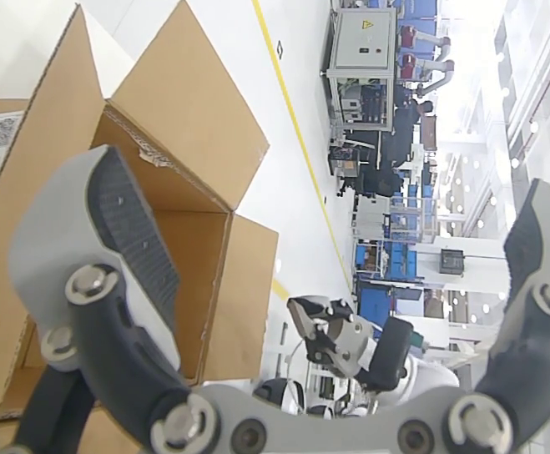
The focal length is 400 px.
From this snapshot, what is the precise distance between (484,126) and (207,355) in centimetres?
691.1

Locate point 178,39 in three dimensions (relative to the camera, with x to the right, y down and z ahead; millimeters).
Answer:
(-91, -173, 366)

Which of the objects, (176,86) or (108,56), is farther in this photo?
(108,56)

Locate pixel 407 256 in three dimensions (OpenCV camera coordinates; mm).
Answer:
(2279, 528, 6815)

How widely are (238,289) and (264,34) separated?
255.7cm

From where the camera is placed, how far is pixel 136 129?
371 millimetres

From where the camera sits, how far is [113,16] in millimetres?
1410

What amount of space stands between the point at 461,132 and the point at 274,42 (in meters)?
4.763

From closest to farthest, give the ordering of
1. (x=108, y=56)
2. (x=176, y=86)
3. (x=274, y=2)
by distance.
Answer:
(x=176, y=86) → (x=108, y=56) → (x=274, y=2)

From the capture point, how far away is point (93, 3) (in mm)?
1314

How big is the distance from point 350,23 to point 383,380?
5.114m

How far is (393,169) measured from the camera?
5671mm

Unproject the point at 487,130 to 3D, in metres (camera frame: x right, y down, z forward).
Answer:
(3.537, -1.567, 6.082)

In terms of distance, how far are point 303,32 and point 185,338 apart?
363.8 cm

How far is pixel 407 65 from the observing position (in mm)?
4943

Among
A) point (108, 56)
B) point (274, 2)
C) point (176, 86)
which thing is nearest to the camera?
point (176, 86)

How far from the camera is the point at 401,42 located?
4915 mm

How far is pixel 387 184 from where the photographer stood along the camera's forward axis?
5.776 m

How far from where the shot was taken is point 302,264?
13.936 feet

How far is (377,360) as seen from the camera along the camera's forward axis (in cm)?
49.3

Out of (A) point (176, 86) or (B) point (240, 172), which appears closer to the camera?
(A) point (176, 86)

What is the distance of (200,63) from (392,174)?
18.451 feet
